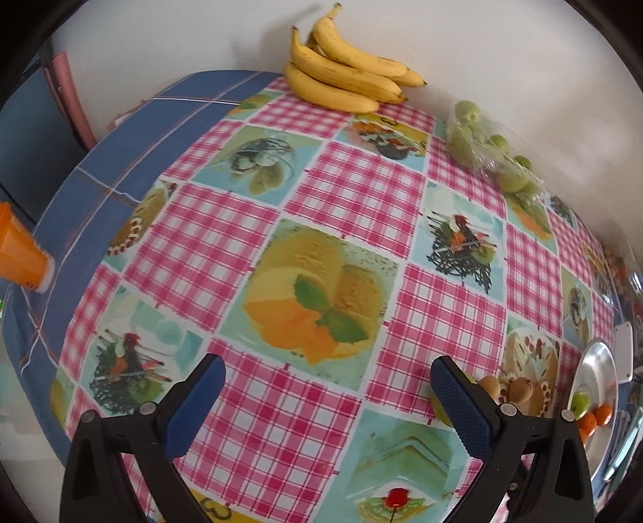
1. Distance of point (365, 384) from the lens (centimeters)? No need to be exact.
The camera is 17 centimeters from point (365, 384).
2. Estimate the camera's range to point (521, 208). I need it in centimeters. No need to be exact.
Approximately 27 centimeters.
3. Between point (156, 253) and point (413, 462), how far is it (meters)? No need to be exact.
The distance is about 0.29 meters.
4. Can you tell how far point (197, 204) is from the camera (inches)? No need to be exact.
It's 8 inches away.
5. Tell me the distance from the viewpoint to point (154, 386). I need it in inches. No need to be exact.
Estimated at 6 inches.
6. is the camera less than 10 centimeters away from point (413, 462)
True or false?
False.
